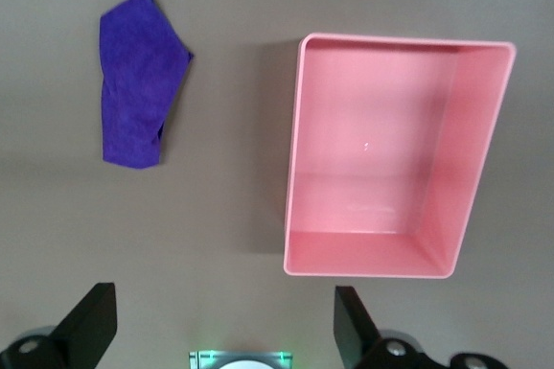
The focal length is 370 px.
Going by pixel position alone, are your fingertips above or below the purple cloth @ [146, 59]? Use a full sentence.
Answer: The fingertips appear below the purple cloth @ [146, 59] in the shot.
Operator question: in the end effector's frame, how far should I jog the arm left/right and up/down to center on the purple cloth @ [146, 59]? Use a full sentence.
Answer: The sideways and vertical offset from the gripper's axis to the purple cloth @ [146, 59] is 12.8 centimeters left and 15.1 centimeters up.
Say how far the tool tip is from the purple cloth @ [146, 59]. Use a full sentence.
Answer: Measured from the fingertips, the purple cloth @ [146, 59] is 40.1 centimeters away.
